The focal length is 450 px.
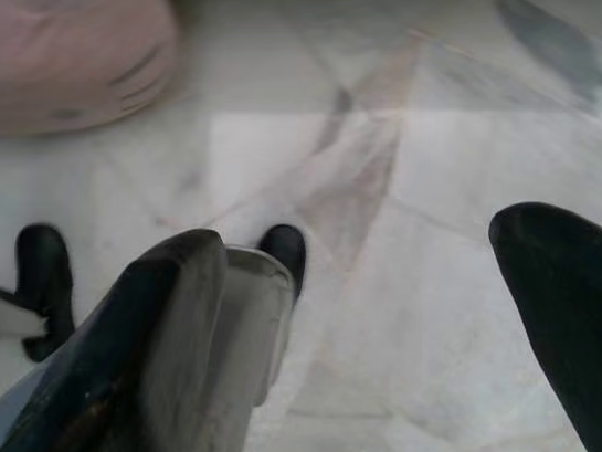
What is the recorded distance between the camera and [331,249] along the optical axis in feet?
2.079

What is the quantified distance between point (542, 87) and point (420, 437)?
1.723ft

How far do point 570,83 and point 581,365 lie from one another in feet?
2.223

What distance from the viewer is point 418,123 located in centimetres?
62.5

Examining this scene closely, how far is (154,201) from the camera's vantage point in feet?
2.065

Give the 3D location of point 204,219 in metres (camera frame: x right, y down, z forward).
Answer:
(-0.137, -0.010, 0.632)

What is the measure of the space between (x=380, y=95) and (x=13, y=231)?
0.560 metres

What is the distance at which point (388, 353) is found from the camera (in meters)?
0.641

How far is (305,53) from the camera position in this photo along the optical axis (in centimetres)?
62.1

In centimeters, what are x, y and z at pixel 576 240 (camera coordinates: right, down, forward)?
(4.7, 0.2, 7.6)

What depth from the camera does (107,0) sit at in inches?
15.40

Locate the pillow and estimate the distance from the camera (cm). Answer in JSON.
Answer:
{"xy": [43, 51], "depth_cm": 39.2}

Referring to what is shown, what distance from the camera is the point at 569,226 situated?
3.16 inches

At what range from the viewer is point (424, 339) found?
64.1 cm

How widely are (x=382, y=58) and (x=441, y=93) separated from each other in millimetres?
96
